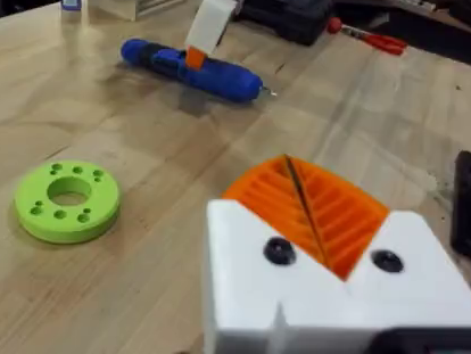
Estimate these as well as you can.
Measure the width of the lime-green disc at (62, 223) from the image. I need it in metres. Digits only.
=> 0.085
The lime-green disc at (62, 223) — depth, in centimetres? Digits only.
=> 33.4
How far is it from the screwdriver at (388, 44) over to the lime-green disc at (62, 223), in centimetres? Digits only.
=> 75.6
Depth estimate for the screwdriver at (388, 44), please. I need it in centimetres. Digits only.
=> 82.8
